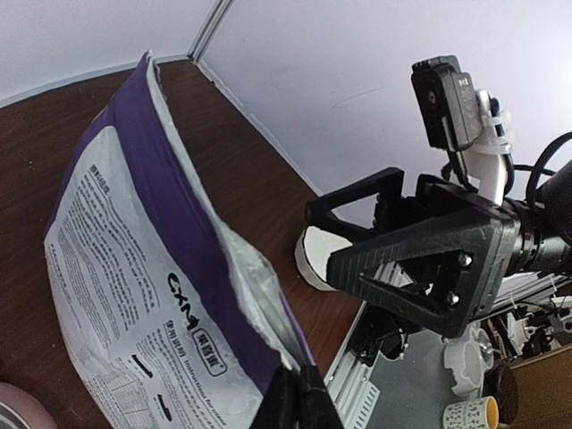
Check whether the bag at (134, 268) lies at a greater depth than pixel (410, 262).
Nope.
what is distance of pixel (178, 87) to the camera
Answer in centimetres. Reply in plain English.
The distance from the camera to pixel (178, 87) is 58.6 centimetres.
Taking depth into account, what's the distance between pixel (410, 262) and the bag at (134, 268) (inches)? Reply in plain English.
The 3D distance between pixel (410, 262) and the bag at (134, 268) comes to 6.5 inches.
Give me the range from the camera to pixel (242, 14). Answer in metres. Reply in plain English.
The distance between the lens and pixel (242, 14) is 0.598 metres.
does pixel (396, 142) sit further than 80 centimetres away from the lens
Nope.
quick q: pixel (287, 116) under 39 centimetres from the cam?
Nope.
